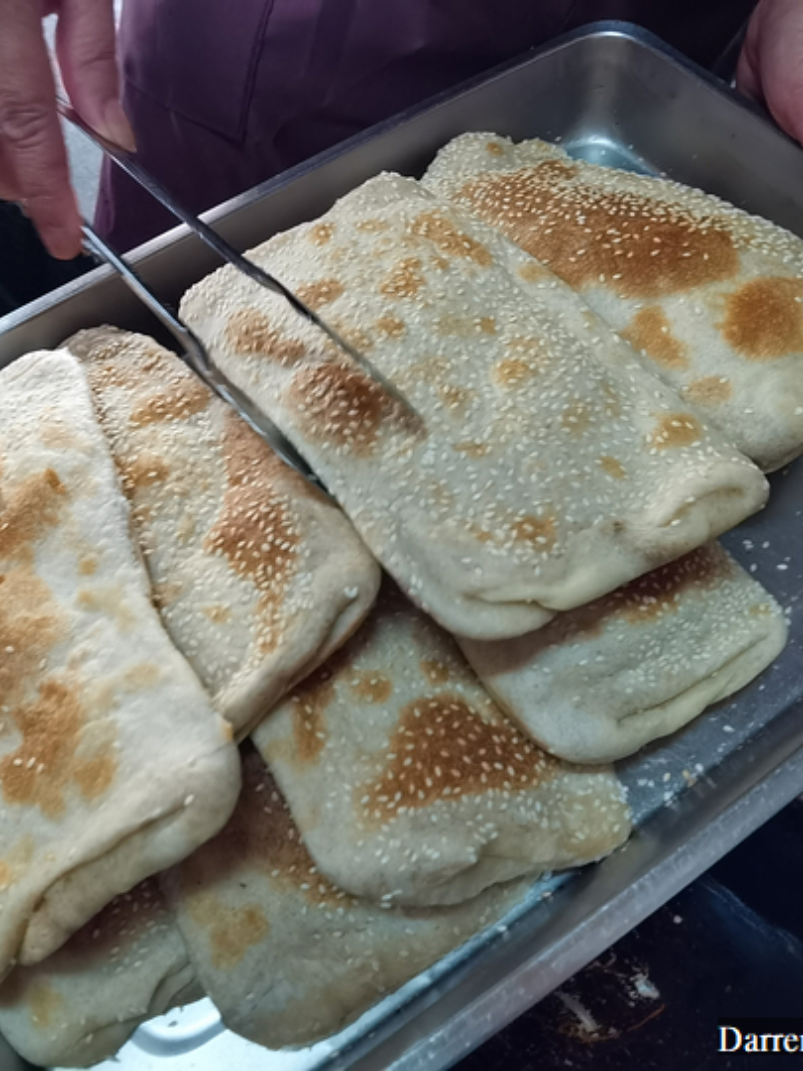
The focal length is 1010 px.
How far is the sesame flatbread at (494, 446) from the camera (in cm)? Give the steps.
Edges: (335, 203), (638, 579)
Physical span ≈ 16.7 cm
Span in pixels = √((638 − 335)² + (579 − 203)²) = 483 px
Distance from the camera = focal length × physical span / span in pixels = 1010 × 16.7 / 483 = 34.9 cm
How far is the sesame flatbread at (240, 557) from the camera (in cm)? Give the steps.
Edges: (94, 326), (317, 668)
Physical span ≈ 13.9 cm
Span in pixels = √((317 − 94)² + (668 − 326)²) = 408 px
Distance from the camera = focal length × physical span / span in pixels = 1010 × 13.9 / 408 = 34.4 cm
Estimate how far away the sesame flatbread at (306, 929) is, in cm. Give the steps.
Edges: (243, 751), (533, 884)
Physical span ≈ 10.1 cm
Span in pixels = √((533 − 243)² + (884 − 751)²) = 319 px
Distance from the camera = focal length × physical span / span in pixels = 1010 × 10.1 / 319 = 32.0 cm
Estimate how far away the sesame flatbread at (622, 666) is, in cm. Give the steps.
Edges: (505, 712), (780, 605)
Physical span ≈ 10.3 cm
Span in pixels = √((780 − 505)² + (712 − 605)²) = 295 px
Distance from the camera = focal length × physical span / span in pixels = 1010 × 10.3 / 295 = 35.3 cm
